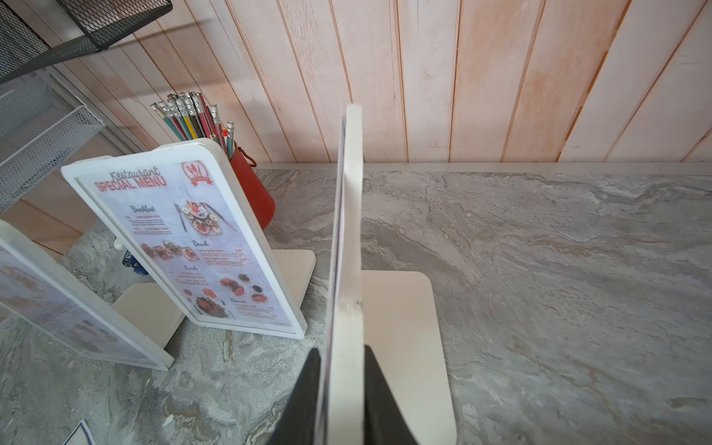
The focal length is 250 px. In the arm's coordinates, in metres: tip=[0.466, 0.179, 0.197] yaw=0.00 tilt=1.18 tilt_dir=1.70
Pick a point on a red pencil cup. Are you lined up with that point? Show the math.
Red pencil cup: at (260, 200)
Spot straight below the gripper: (399, 408)
Error right in the image ≈ -0.175 m
Error up in the image ≈ 0.247 m
Image right, in the arm's axes = (cos(yaw), sin(yaw)) = (cos(0.00), sin(0.00)) = (1.000, 0.000)
Image up, in the arm's axes = (-sin(yaw), cos(yaw)) = (0.000, 1.000)
Move = error right × image right + error up × image up = -0.175 × (1.000, 0.000) + 0.247 × (0.000, 1.000) = (-0.175, 0.247) m
Goal = tip + move = (0.466, 0.179) + (-0.175, 0.247) = (0.291, 0.426) m
Distance to move = √((-0.175)² + 0.247²) = 0.303 m
Lined up (within 0.02 m)? 0.303 ≥ 0.02, so no
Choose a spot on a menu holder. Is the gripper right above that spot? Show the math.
Menu holder: at (167, 197)
Spot straight below the gripper: (399, 408)
Error right in the image ≈ -0.144 m
Error up in the image ≈ 0.115 m
Image right, in the arm's axes = (cos(yaw), sin(yaw)) = (cos(0.00), sin(0.00)) = (1.000, 0.000)
Image up, in the arm's axes = (-sin(yaw), cos(yaw)) = (0.000, 1.000)
Move = error right × image right + error up × image up = -0.144 × (1.000, 0.000) + 0.115 × (0.000, 1.000) = (-0.144, 0.115) m
Goal = tip + move = (0.466, 0.179) + (-0.144, 0.115) = (0.322, 0.294) m
Distance to move = √((-0.144)² + 0.115²) = 0.184 m
Lined up (within 0.02 m)? 0.184 ≥ 0.02, so no
